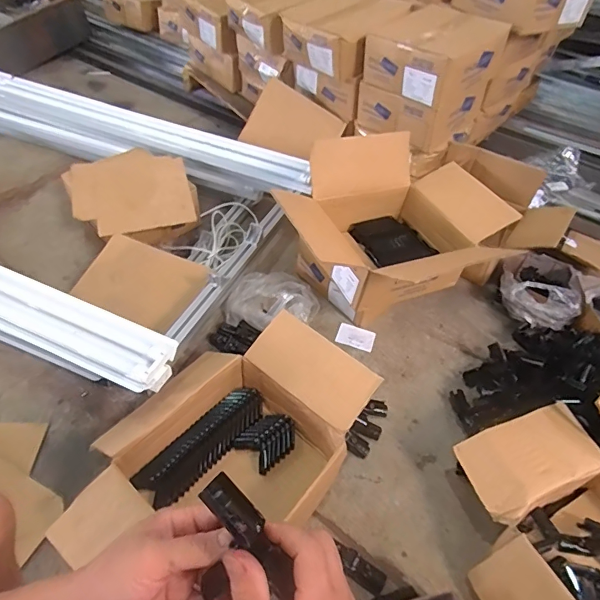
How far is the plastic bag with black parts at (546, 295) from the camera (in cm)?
121.3
